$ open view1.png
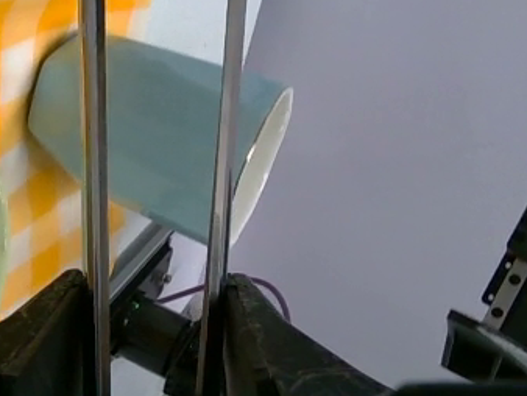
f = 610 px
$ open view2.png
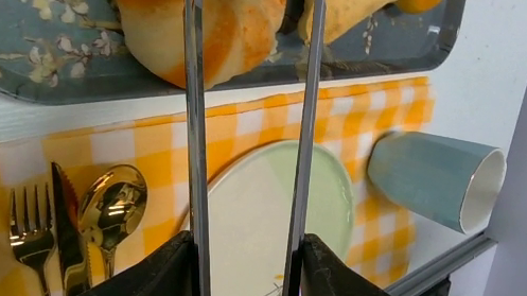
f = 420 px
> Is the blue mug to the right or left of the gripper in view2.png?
right
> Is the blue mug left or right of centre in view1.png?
left
